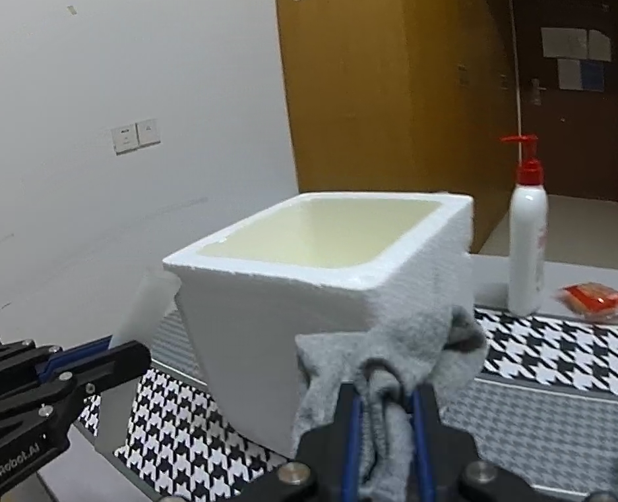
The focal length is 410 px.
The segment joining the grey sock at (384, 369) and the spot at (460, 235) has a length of 19.6 cm.
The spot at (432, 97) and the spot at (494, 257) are 123.1 cm apart.
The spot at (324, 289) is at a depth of 19.3 cm.
